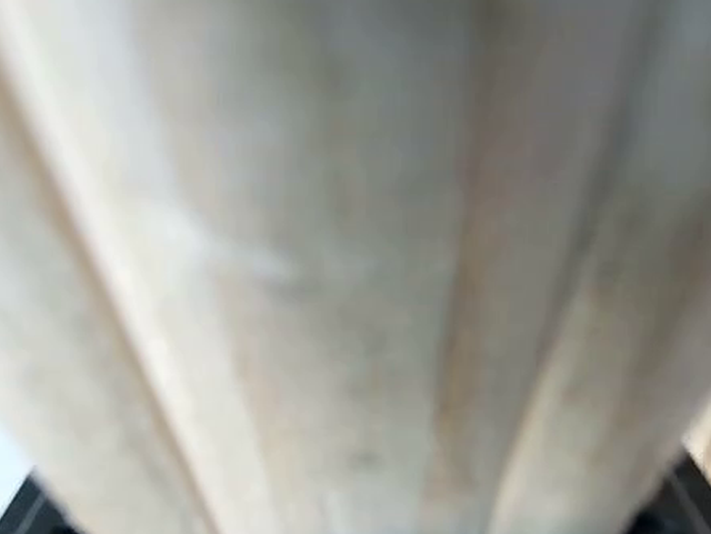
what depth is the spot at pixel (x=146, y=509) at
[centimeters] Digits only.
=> 5.0
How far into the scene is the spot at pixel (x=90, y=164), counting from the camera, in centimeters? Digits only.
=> 6.3
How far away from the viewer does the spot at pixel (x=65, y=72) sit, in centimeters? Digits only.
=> 6.3
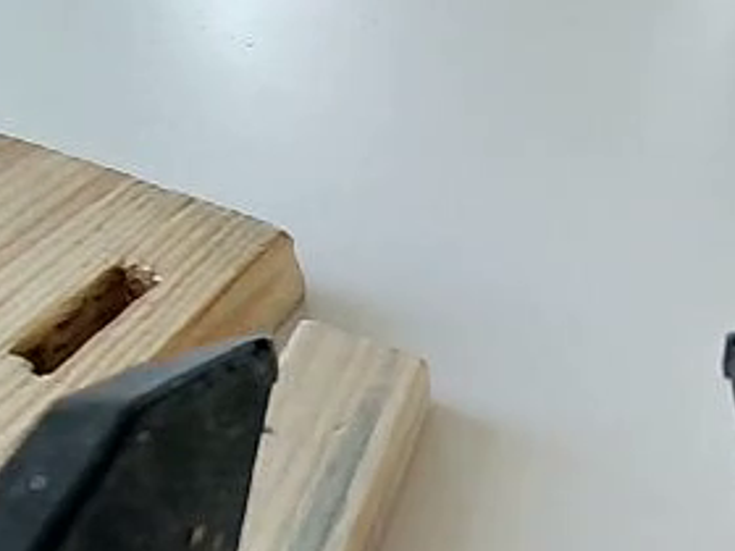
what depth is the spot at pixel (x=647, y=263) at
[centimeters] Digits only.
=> 25.0
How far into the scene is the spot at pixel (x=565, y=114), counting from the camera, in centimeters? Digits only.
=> 32.1
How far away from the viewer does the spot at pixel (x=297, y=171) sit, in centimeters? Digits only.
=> 29.6
